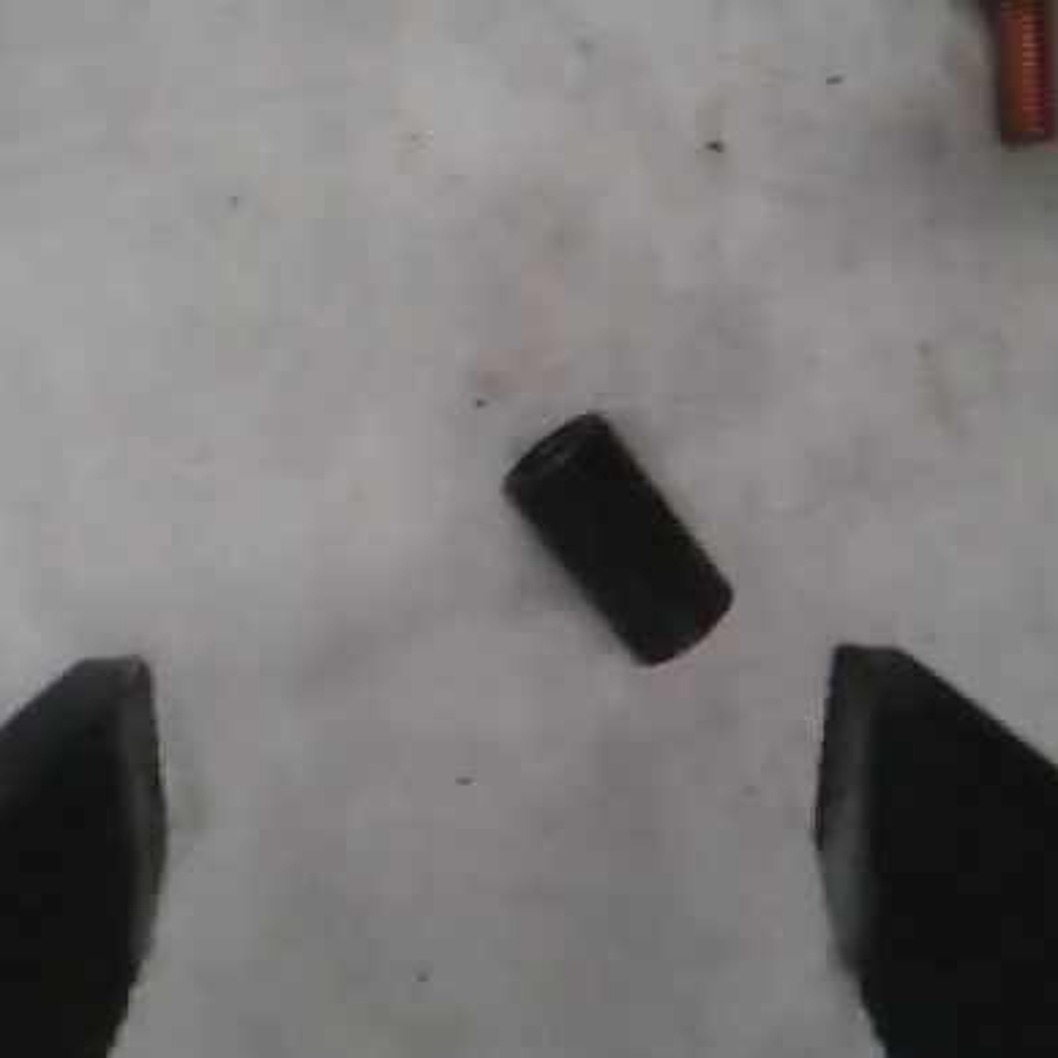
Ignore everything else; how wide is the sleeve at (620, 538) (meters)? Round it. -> 0.02 m wide.
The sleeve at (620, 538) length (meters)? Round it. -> Best guess, 0.04 m.
